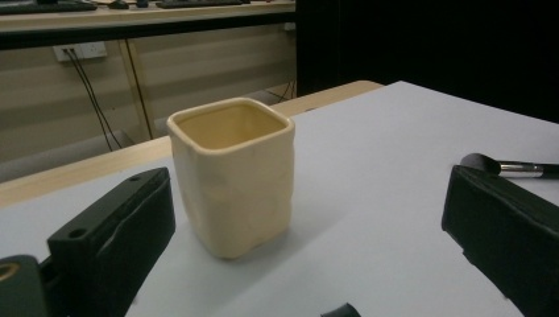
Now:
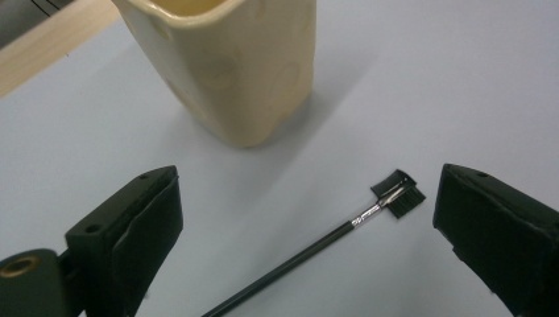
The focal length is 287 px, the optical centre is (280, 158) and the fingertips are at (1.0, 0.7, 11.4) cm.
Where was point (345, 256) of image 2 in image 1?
out of view
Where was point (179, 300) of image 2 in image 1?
out of view
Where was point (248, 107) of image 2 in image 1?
[233, 220]
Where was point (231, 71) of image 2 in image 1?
[226, 189]
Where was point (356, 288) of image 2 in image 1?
out of view
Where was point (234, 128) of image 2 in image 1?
[219, 236]
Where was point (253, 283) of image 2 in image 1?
out of view
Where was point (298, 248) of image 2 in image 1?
out of view
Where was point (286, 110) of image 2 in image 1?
[264, 235]
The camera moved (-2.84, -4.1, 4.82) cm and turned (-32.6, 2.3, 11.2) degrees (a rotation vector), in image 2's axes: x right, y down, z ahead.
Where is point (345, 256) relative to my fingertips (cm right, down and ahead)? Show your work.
In image 1: out of view, so can't triangulate
Depth: about 16.9 cm
Right of the camera = (x - centre x) * depth / focal length = (345 - 280) * 16.9 / 287 = 3.8 cm
Down from the camera = (y - centre y) * depth / focal length = (256 - 158) * 16.9 / 287 = 5.8 cm
From the fingertips = (right, down, depth) - fingertips = (3.8, 5.8, 16.9) - (1.0, 0.7, 11.4) = (2.8, 5.1, 5.5) cm
If I closed now, would that point be between the fingertips? no
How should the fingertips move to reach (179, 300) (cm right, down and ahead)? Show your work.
In image 1: out of view, so can't triangulate
Depth: about 16.6 cm
Right of the camera = (x - centre x) * depth / focal length = (179 - 280) * 16.6 / 287 = -5.8 cm
Down from the camera = (y - centre y) * depth / focal length = (300 - 158) * 16.6 / 287 = 8.2 cm
From the fingertips = (right, down, depth) - fingertips = (-5.8, 8.2, 16.6) - (1.0, 0.7, 11.4) = (-6.8, 7.5, 5.2) cm
If I closed now, would that point be between the fingertips? no
